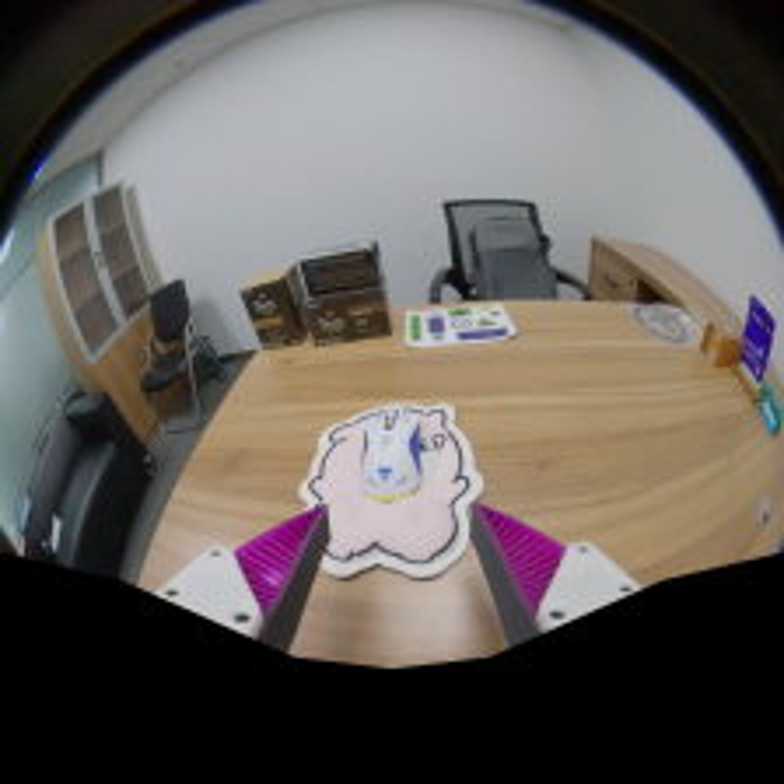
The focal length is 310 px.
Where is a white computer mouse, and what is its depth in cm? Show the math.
Pixel: (390, 456)
Endpoints: (362, 455), (418, 455)
Apparent size = 418 - 362 = 56 px
Physical size ~ 5.8 cm
Distance = focal length * physical size / apparent size = 310 * 5.8 / 56 = 32.1 cm
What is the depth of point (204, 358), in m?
2.01
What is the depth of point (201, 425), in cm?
164.0
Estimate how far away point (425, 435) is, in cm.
36.4
